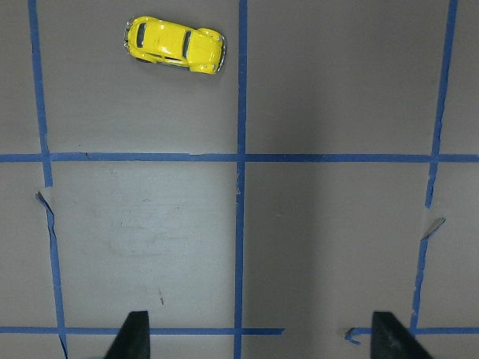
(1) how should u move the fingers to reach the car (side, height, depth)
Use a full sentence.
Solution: Seen from the gripper's frame, the fingertips reach the car by moving 3.6 in left, 7.7 in up and 10.3 in forward.
